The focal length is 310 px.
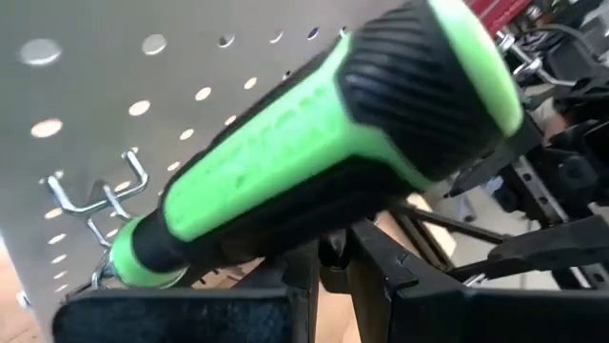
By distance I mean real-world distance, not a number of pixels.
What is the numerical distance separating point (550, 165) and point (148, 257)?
0.866 feet

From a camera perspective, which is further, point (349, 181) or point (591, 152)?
point (591, 152)

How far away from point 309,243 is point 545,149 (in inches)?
9.19

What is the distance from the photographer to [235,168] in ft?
0.237

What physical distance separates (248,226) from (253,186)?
0.038ft

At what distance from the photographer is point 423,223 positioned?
31.58 inches

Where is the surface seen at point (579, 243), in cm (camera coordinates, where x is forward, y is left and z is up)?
(19.5, -17.5, -4.4)

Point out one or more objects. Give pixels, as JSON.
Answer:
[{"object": "green screwdriver", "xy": [314, 163]}]

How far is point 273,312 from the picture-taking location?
0.035 m

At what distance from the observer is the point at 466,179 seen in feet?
0.708

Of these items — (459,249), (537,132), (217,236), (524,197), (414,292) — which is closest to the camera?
(414,292)

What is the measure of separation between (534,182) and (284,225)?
234 millimetres

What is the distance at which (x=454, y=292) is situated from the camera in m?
0.042

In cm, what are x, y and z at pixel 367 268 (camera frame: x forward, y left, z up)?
(7.7, -1.5, -2.4)

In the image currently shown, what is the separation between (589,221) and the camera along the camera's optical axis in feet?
0.656

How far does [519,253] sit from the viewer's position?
0.199m

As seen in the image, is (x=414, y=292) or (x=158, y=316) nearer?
(x=158, y=316)

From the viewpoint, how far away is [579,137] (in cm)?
22.1
